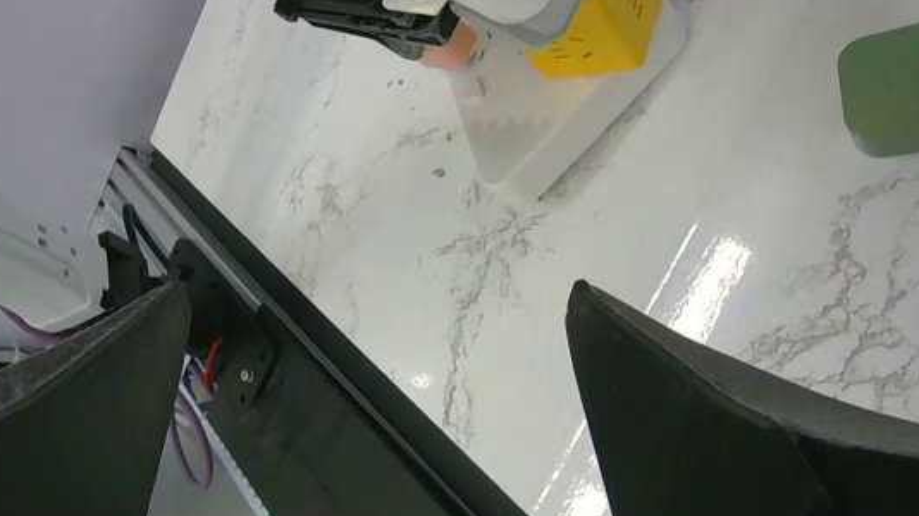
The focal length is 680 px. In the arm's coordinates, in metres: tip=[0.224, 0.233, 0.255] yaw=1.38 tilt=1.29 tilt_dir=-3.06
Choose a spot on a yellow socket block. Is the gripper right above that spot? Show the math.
Yellow socket block: at (606, 38)
Where the gripper would land: (721, 364)
Gap right in the picture ≈ -0.007 m
Gap up in the picture ≈ 0.147 m
Picture right, in the arm's axes = (cos(yaw), sin(yaw)) = (cos(1.38), sin(1.38)) = (0.190, 0.982)
Picture up, in the arm's axes = (-sin(yaw), cos(yaw)) = (-0.982, 0.190)
Move = gap right × picture right + gap up × picture up = -0.007 × (0.190, 0.982) + 0.147 × (-0.982, 0.190) = (-0.146, 0.021) m
Goal = tip + move = (0.224, 0.233) + (-0.146, 0.021) = (0.078, 0.254) m
Length of the move = √((-0.146)² + 0.021²) = 0.148 m
Lined up (within 0.02 m)? 0.148 ≥ 0.02, so no
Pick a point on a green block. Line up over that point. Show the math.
Green block: at (887, 69)
Where the gripper would land: (721, 364)
Gap right in the picture ≈ 0.091 m
Gap up in the picture ≈ 0.110 m
Picture right, in the arm's axes = (cos(yaw), sin(yaw)) = (cos(1.38), sin(1.38)) = (0.190, 0.982)
Picture up, in the arm's axes = (-sin(yaw), cos(yaw)) = (-0.982, 0.190)
Move = gap right × picture right + gap up × picture up = 0.091 × (0.190, 0.982) + 0.110 × (-0.982, 0.190) = (-0.091, 0.110) m
Goal = tip + move = (0.224, 0.233) + (-0.091, 0.110) = (0.133, 0.343) m
Length of the move = √((-0.091)² + 0.110²) = 0.143 m
Lined up already (within 0.02 m)? 0.143 ≥ 0.02, so no
